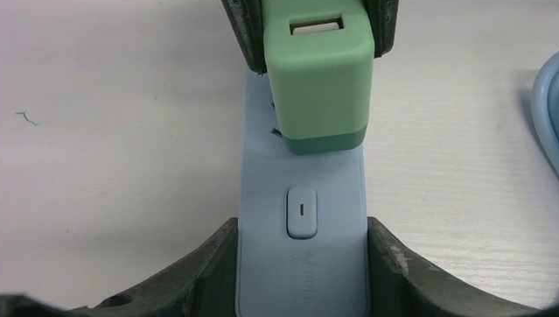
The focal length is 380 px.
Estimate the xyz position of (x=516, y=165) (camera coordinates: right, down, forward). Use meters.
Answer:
(0.115, 0.003, 0.173)

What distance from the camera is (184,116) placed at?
209mm

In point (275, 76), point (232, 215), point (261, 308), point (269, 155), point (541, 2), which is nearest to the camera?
point (275, 76)

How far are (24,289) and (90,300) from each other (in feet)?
0.105

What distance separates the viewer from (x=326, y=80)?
0.090m

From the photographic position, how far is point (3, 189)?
20.1 centimetres

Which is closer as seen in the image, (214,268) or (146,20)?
(214,268)

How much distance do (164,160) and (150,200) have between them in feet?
0.071

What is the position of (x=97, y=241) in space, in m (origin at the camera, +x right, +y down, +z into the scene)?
(-0.084, 0.039, 0.181)

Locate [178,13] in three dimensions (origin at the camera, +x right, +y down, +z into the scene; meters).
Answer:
(-0.063, -0.091, 0.248)

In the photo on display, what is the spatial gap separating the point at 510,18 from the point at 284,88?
0.643 feet

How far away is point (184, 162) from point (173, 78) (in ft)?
0.184

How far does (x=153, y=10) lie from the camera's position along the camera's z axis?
251 mm

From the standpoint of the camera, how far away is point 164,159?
19.8 centimetres

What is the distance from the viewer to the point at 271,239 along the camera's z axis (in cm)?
12.3

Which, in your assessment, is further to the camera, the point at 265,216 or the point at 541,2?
the point at 541,2

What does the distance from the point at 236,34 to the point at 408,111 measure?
0.130 metres

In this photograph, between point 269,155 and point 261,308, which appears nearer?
point 261,308

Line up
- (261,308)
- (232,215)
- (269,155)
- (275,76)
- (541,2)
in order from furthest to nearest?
(541,2) > (232,215) > (269,155) > (261,308) > (275,76)

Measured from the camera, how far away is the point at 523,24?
0.214m

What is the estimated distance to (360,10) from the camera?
0.087 meters

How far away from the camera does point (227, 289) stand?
4.11 inches

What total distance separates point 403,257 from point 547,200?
0.369 ft
